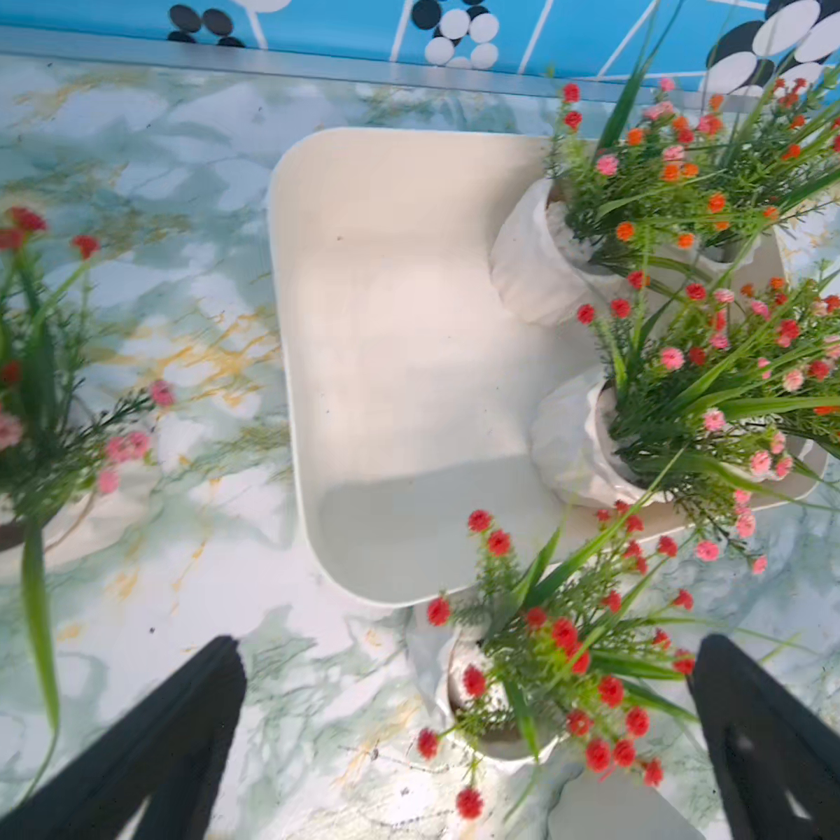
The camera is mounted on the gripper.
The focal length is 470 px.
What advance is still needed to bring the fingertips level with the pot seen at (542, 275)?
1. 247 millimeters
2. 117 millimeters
1
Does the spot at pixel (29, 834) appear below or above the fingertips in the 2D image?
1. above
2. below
2
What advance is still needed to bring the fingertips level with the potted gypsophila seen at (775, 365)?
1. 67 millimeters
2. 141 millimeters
2
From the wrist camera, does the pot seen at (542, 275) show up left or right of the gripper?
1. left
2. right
2
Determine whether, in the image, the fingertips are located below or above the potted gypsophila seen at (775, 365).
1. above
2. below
2
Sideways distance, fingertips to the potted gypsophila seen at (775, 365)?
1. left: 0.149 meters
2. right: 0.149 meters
2
